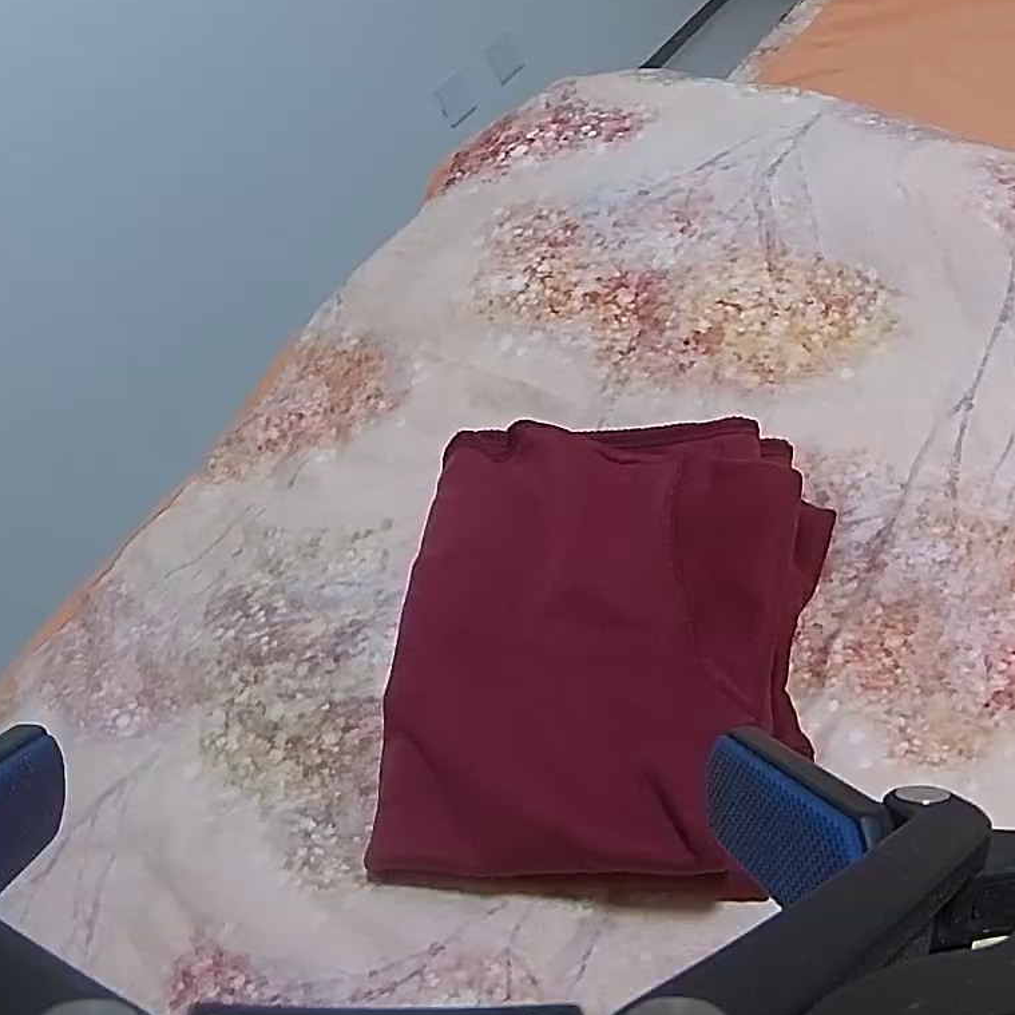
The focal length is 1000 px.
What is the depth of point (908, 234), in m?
0.575
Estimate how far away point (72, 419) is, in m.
1.509
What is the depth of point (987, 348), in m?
0.513
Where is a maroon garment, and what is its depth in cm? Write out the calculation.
Location: (607, 598)
Opposite edges: (398, 632), (787, 670)
Span in the image = √((787 − 398)² + (670 − 632)²) = 391 px
Real span ≈ 19.4 cm
Depth = focal length × real span ÷ span in the image = 1000 × 19.4 ÷ 391 = 49.6 cm
